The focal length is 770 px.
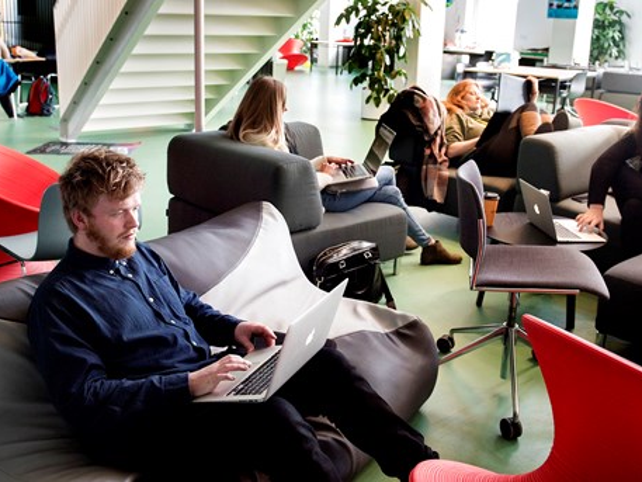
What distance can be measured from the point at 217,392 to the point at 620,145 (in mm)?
3045

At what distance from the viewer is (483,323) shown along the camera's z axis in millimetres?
4131

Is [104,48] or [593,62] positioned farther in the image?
[593,62]

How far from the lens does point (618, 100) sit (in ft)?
36.5

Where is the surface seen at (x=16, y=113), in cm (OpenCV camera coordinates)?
(-443, -186, 1110)

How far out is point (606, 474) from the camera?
1589 millimetres

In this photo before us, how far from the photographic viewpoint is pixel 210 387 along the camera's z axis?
2.01m

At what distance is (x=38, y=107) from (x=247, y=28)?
13.5 ft

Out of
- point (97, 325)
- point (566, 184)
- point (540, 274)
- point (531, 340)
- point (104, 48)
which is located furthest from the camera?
point (104, 48)

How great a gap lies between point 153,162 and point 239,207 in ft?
15.1

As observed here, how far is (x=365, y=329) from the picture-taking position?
313 centimetres

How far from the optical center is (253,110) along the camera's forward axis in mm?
4284

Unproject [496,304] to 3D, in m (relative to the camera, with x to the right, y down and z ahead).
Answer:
(1.02, 0.37, 4.47)

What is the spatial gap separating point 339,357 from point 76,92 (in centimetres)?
715

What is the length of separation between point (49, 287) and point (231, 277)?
109cm

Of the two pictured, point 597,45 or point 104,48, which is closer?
point 104,48

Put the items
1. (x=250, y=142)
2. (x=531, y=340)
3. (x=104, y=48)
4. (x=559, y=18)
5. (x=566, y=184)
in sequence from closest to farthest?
(x=531, y=340) → (x=250, y=142) → (x=566, y=184) → (x=104, y=48) → (x=559, y=18)

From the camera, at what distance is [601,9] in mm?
15692

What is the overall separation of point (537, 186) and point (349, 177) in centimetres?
137

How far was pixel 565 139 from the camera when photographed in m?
5.18

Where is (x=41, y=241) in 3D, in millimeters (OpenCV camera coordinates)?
(-1306, 0, 3574)

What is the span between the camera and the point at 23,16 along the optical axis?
17521mm

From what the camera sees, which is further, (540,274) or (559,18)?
(559,18)
